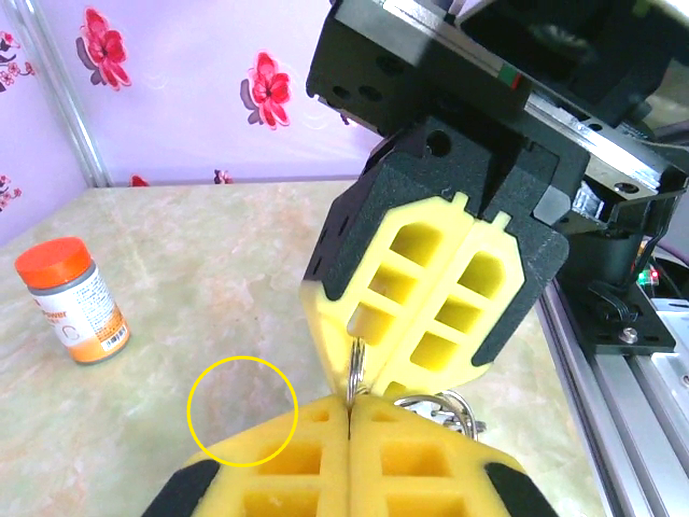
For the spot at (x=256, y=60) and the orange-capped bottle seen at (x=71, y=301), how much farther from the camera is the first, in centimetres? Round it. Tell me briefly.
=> Estimated 31 cm.
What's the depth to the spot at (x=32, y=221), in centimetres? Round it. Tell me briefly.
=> Roughly 68 cm from the viewpoint.
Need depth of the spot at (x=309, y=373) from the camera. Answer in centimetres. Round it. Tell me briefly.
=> I'd estimate 36 cm.
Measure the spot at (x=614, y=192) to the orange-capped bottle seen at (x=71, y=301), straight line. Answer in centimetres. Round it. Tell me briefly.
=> approx 39 cm
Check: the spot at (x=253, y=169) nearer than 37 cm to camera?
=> No.
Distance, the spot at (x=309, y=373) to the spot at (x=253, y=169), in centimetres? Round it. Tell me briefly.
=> Around 50 cm.
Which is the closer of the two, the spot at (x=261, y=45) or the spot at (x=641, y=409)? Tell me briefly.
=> That's the spot at (x=641, y=409).
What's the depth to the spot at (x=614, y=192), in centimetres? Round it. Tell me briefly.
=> Maybe 12 cm.
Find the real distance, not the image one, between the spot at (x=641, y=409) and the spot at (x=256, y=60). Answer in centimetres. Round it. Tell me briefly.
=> 65 cm or so.
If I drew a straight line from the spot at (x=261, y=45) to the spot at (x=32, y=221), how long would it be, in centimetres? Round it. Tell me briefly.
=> I'd say 46 cm.
